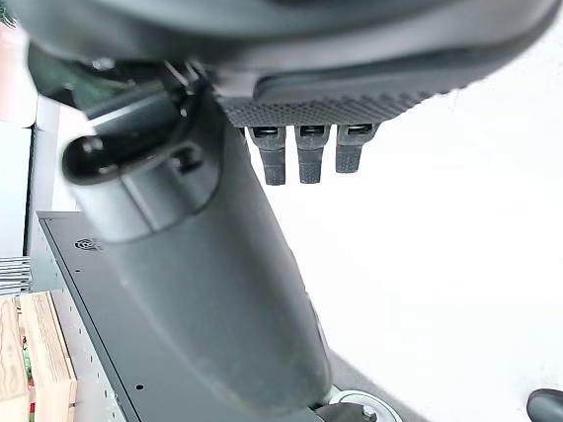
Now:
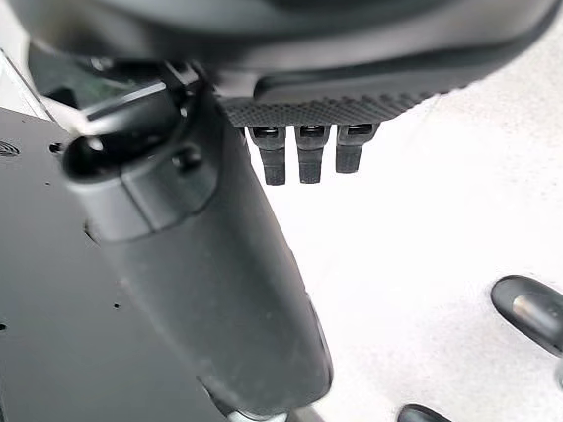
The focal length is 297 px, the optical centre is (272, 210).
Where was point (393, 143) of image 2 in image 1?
[429, 138]
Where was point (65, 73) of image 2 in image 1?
on the gripper
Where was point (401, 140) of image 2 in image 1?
[436, 133]
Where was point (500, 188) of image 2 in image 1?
[549, 146]
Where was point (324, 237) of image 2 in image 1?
[391, 241]
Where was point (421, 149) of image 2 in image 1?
[458, 135]
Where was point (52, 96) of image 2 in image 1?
on the gripper
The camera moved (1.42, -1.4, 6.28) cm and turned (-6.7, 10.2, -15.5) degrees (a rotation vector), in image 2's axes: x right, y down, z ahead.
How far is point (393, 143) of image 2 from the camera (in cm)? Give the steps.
Same point in image 1: (429, 138)
Lens distortion: small
With the camera's turn undone = (429, 138) rotated by (6.7, -10.2, 15.5) degrees = (387, 144)
Parallax in x = 387 - 393 = -6 px, too small to triangulate
Depth by eye: about 49.0 cm
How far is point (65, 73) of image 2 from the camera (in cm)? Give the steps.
Same point in image 1: it moves with the camera, so can't triangulate
Depth by eye: about 5.2 cm
